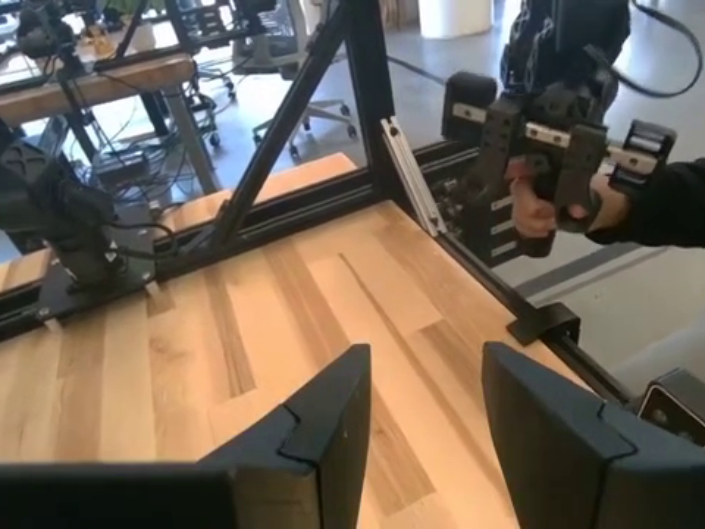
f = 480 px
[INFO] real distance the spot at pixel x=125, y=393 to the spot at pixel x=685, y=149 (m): 2.57
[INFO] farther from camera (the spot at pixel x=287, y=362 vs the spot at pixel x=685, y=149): spot at pixel x=685, y=149
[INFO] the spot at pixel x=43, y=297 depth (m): 0.55
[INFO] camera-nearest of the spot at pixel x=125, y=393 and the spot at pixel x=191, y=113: spot at pixel x=125, y=393
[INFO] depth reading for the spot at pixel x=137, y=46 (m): 1.81
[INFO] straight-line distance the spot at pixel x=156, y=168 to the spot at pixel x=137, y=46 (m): 0.91
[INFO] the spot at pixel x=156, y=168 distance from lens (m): 2.63
